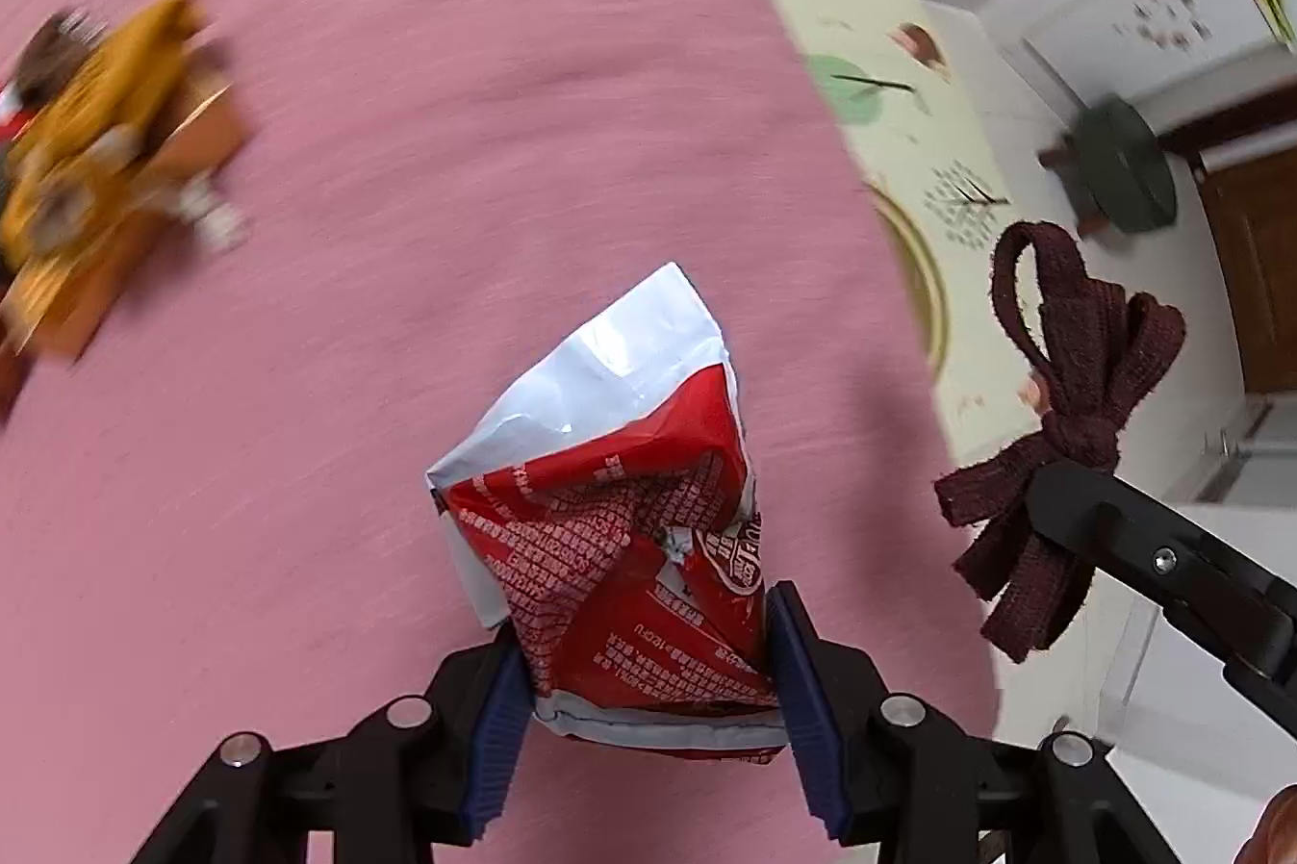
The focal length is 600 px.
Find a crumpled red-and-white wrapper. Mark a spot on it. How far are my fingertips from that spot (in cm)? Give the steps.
Where the fingertips would meet: pixel (653, 608), depth ≈ 13.1 cm
Crumpled red-and-white wrapper: pixel (616, 524), depth ≈ 9.6 cm
Ahead = object depth − fingertip depth = 9.6 − 13.1 = -3.5 cm
Right of the fingertips ≈ -0.6 cm
Down from the fingertips ≈ -2.3 cm
Total distance = √(ahead² + right² + down²) = √((-3.5)² + (-0.6)² + (-2.3)²) = 4.2 cm
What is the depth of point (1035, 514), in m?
0.112
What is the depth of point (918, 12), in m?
0.921
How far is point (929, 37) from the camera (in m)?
0.925
